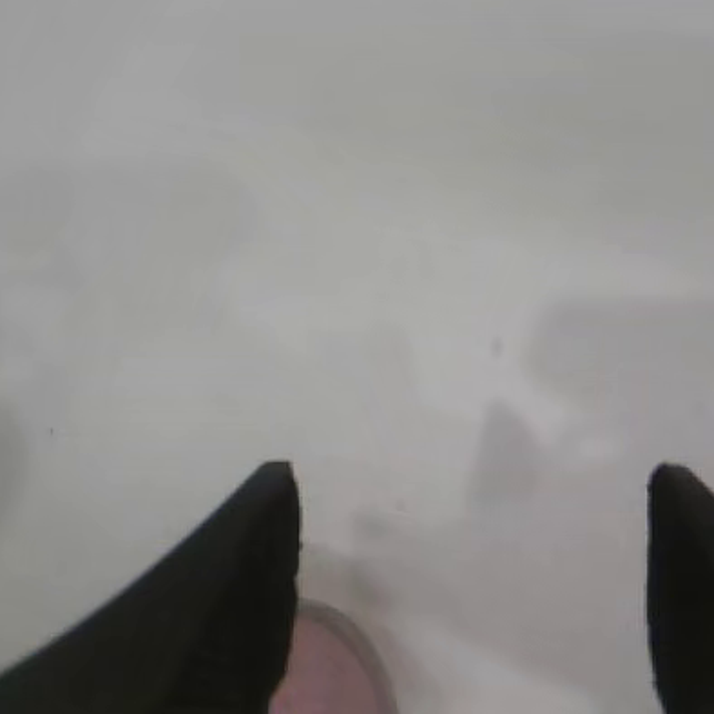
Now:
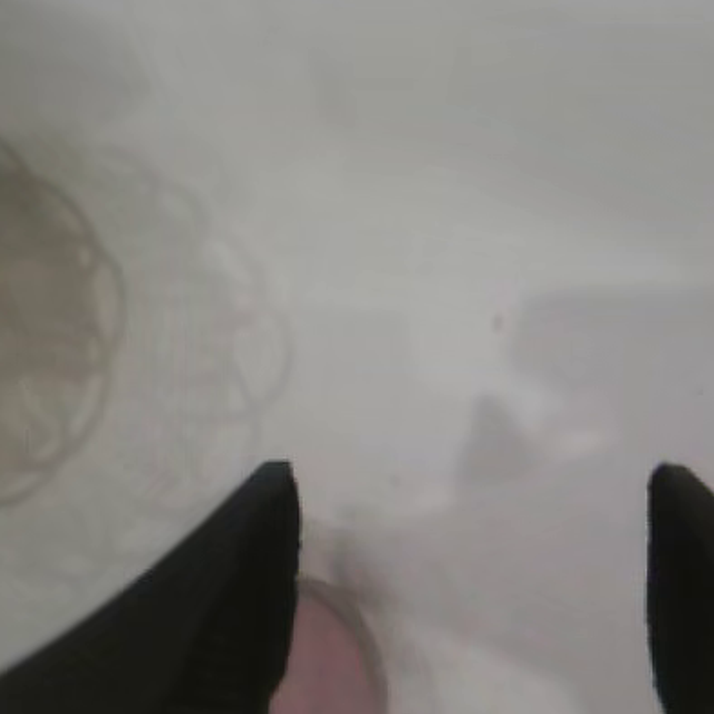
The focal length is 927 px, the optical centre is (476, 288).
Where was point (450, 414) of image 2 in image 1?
[452, 429]
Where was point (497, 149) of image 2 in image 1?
[493, 162]
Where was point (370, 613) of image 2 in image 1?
[377, 633]
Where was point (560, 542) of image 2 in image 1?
[567, 557]
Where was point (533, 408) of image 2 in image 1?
[536, 421]
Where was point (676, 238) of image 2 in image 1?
[675, 246]
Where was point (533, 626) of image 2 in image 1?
[541, 642]
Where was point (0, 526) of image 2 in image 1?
[3, 553]
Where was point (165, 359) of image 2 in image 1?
[165, 381]
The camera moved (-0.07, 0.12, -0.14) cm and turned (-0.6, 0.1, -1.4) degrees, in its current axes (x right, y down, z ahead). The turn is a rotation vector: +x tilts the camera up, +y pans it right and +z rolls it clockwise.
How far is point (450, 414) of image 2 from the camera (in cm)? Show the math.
Match in image 1: (452, 429)
Lens distortion: small
With the camera's turn undone = (452, 429) rotated by (0.6, -0.1, 1.4) degrees = (447, 418)
Parallax in y = 418 - 414 = 4 px, too small to triangulate
Depth by eye ~ 24.9 cm
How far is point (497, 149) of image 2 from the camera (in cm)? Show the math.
Match in image 1: (493, 162)
Lens distortion: small
With the camera's turn undone = (493, 162) rotated by (0.6, -0.1, 1.4) degrees = (495, 153)
Parallax in y = 153 - 149 = 4 px, too small to triangulate
Depth by eye ~ 26.3 cm
